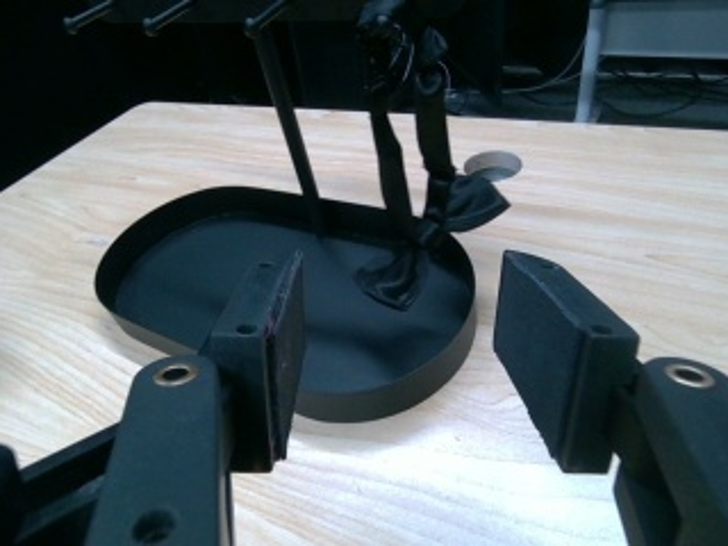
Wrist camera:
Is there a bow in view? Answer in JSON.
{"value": true}
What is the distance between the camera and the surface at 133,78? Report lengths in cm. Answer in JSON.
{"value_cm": 139.3}
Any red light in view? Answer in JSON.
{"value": false}
